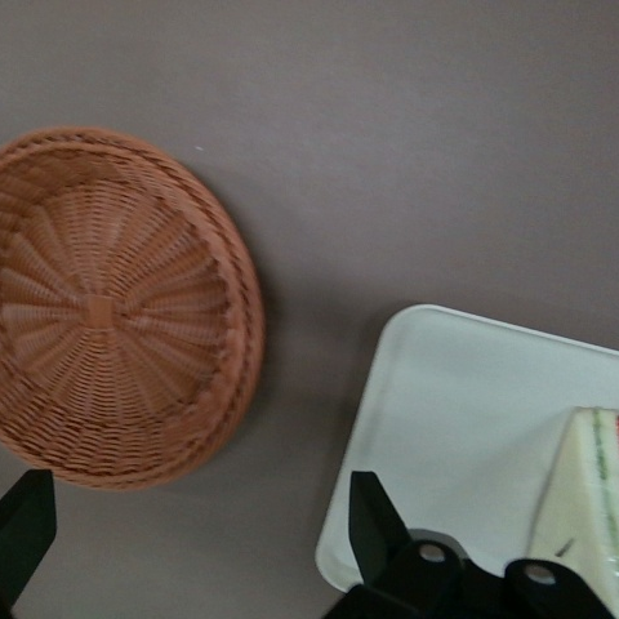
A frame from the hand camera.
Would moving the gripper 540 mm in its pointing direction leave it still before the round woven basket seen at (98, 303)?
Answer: No.
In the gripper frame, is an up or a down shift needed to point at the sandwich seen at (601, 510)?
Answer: Down.
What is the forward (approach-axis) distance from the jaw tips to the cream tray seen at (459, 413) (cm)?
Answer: 21.9 cm.
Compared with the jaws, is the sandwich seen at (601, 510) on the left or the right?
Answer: Right.
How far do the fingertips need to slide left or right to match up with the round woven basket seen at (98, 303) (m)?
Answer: Left 0.112 m.
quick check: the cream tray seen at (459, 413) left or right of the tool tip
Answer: Right.
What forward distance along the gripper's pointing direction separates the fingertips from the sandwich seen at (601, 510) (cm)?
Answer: 15.2 cm.
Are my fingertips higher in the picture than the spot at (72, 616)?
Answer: Yes.
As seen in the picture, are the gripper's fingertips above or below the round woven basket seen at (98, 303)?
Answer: Below.
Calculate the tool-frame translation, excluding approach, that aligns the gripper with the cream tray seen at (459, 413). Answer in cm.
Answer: Right 18.3 cm, down 6.1 cm.
